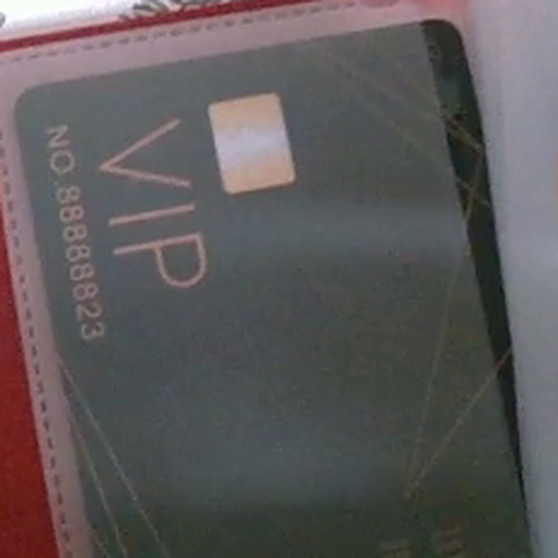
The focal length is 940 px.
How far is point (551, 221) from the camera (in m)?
0.11
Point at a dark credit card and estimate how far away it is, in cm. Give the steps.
Pixel: (266, 225)
Edges: (84, 471), (512, 396)
Apparent size = sqrt((512 - 84)**2 + (471 - 396)**2) = 435 px
Actual size ~ 4.9 cm
Distance from the camera = focal length * actual size / apparent size = 940 * 4.9 / 435 = 10.6 cm
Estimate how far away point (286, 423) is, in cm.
10.6
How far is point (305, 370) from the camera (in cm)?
10.7
